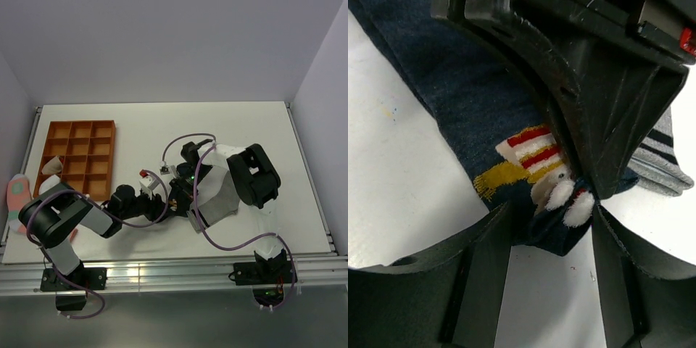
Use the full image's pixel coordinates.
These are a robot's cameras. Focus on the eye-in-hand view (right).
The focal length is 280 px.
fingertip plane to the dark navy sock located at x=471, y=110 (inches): 2
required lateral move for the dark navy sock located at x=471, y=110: left
